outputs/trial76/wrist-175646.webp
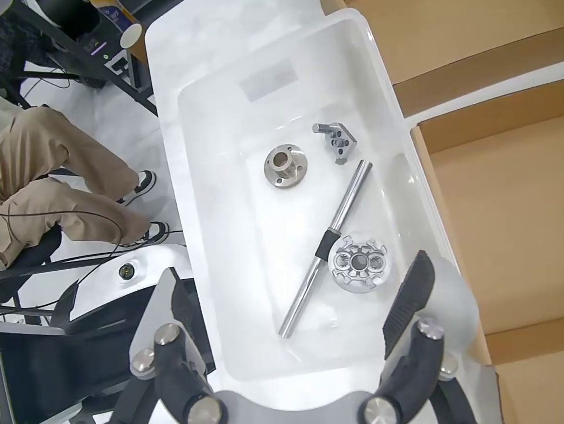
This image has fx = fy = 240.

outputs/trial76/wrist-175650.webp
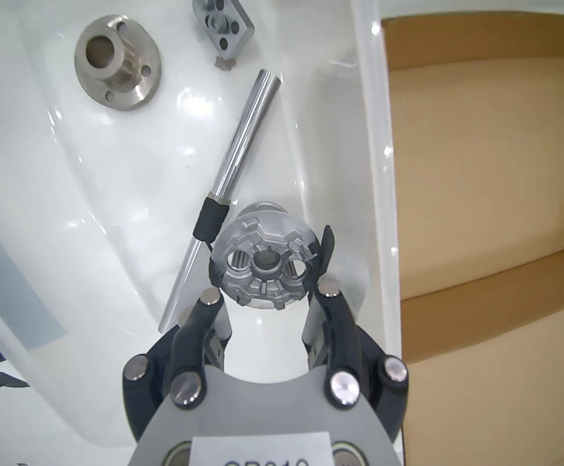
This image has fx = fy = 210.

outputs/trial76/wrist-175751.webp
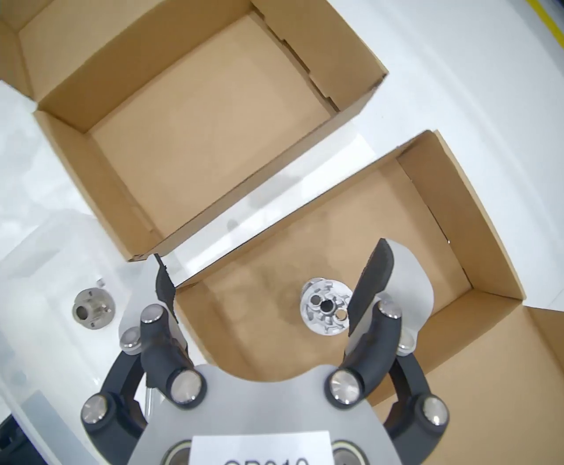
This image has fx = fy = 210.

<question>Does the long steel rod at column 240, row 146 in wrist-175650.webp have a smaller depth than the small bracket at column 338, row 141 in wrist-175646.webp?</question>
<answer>yes</answer>
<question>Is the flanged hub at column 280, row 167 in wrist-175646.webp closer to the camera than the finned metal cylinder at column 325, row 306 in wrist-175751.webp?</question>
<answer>no</answer>
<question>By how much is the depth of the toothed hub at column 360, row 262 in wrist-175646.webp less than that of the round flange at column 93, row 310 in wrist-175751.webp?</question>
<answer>3.7 centimetres</answer>
